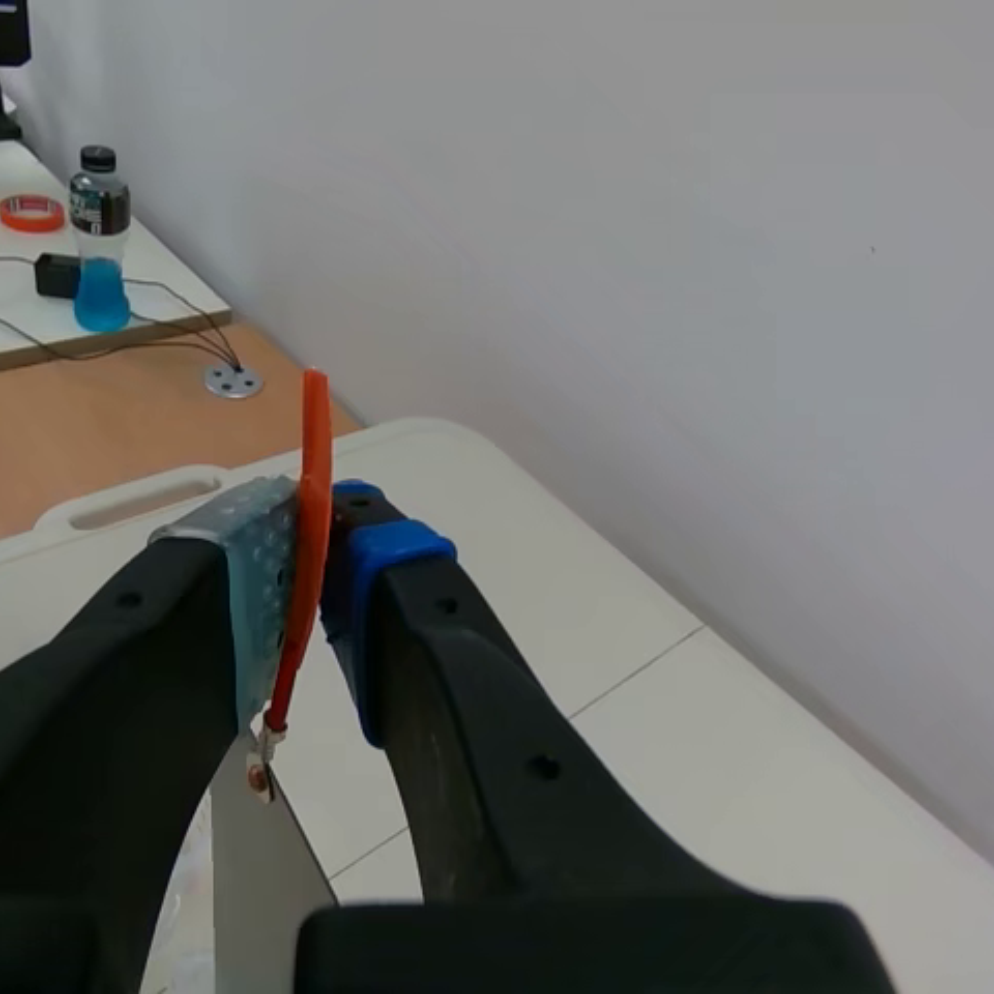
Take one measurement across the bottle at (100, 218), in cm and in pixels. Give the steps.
Real span ≈ 23.1 cm
Edge pixels: (100, 145), (100, 332)
Apparent span = 332 - 145 = 187 px
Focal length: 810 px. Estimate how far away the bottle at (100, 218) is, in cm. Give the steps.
Depth = focal length * real span / apparent span = 810 * 23.1 / 187 = 100.1 cm
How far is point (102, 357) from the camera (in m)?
1.025
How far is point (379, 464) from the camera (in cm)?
61.9
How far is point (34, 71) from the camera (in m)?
1.447
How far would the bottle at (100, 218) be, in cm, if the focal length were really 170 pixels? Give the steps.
Depth = focal length * real span / apparent span = 170 * 23.1 / 187 = 21.0 cm
